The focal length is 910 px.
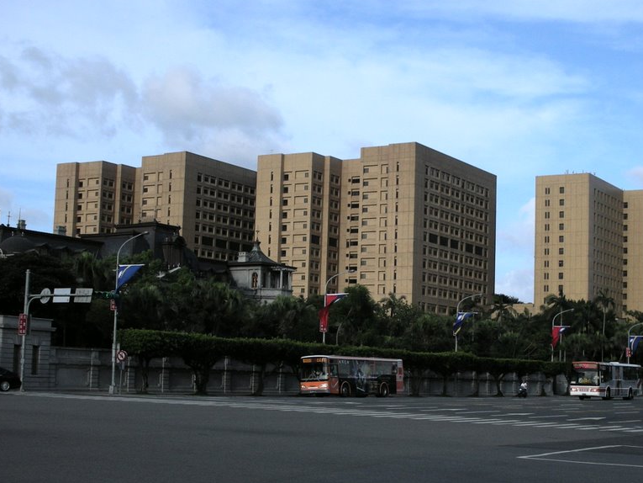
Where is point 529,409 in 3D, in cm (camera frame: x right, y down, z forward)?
(1127, 911, 4897)

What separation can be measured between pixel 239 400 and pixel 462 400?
70.3ft

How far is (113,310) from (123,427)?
32.6 metres

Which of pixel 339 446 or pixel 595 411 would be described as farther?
pixel 595 411

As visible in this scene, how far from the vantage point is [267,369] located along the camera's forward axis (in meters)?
70.8

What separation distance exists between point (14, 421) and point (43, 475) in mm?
10725

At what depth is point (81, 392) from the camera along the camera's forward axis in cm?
5413

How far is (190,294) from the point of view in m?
70.2

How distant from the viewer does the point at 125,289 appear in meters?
70.3

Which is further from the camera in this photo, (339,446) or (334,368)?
(334,368)

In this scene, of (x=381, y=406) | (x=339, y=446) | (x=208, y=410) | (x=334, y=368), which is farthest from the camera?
(x=334, y=368)

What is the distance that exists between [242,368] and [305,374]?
10740mm

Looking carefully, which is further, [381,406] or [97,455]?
[381,406]

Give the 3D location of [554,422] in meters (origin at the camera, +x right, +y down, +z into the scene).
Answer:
(8.88, 6.91, 34.39)

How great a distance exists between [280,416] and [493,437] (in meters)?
8.91

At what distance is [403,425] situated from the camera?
28272mm

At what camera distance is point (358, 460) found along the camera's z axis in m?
16.4

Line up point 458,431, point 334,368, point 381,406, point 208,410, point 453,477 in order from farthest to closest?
point 334,368, point 381,406, point 208,410, point 458,431, point 453,477

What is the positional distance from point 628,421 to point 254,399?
72.3ft

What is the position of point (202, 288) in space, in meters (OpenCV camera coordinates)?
(-9.27, 3.66, 71.03)

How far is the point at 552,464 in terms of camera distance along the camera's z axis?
17.3 m

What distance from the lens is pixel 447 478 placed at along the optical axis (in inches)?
559

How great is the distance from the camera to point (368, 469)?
49.7 ft
